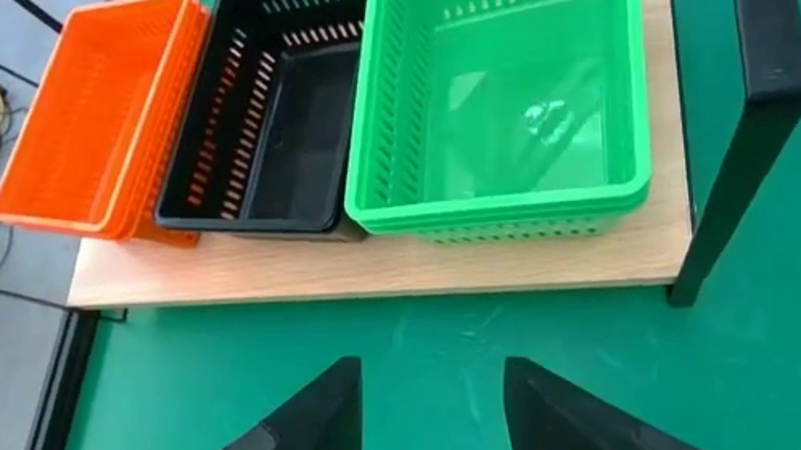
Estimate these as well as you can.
- Where does the green basket near (502,140) sit, left or right, with respect to the gripper? Answer in a sentence.
- To reach the green basket near (502,140), the hand has to go right.
- What's the distance between the gripper's fingertips and the black basket near (254,180)? Reply in plain English.
- Distance from the fingertips to the black basket near (254,180): 0.259 m.
- Side offset from my fingertips to the orange basket near (84,177)? Answer in a sentence.
- The horizontal offset in the image from the tool tip to the orange basket near (84,177) is 0.227 m to the left.
